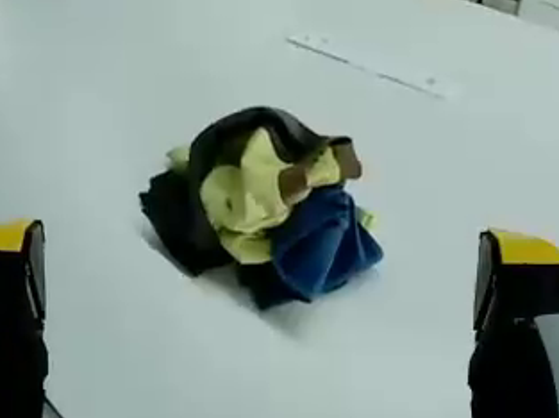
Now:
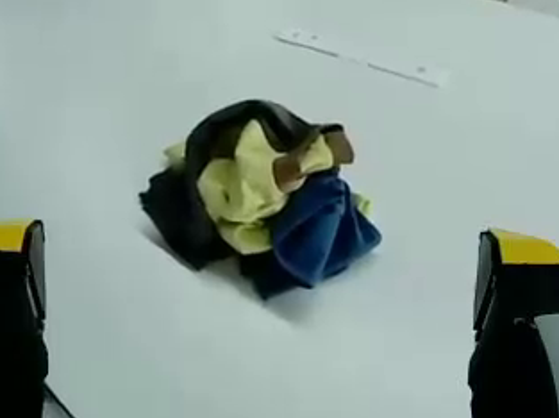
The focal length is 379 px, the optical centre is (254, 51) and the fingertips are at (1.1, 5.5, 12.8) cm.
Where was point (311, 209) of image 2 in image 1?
[315, 223]
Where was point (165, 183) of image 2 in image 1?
[166, 185]
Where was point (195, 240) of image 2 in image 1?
[194, 246]
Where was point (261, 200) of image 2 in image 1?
[264, 212]
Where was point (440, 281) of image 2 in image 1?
[439, 301]
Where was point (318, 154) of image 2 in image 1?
[325, 167]
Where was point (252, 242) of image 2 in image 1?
[253, 252]
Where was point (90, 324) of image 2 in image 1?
[84, 325]
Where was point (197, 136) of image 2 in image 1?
[202, 142]
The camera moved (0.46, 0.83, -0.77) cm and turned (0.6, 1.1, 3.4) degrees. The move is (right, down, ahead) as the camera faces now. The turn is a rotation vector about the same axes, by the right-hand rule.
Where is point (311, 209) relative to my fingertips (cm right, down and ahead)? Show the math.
In image 1: (315, 223)
Lens distortion: too large to triangulate
Depth ≈ 26.4 cm
Right of the camera ≈ 4.3 cm
Down from the camera ≈ 11.9 cm
Offset = (right, down, depth) - fingertips = (4.3, 11.9, 26.4) - (1.1, 5.5, 12.8) = (3.2, 6.4, 13.6) cm
Between the fingers? no
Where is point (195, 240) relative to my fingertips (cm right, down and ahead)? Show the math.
In image 1: (194, 246)
Lens distortion: too large to triangulate
Depth ≈ 26.8 cm
Right of the camera ≈ -4.6 cm
Down from the camera ≈ 14.8 cm
Offset = (right, down, depth) - fingertips = (-4.6, 14.8, 26.8) - (1.1, 5.5, 12.8) = (-5.7, 9.3, 14.0) cm
Between the fingers? no
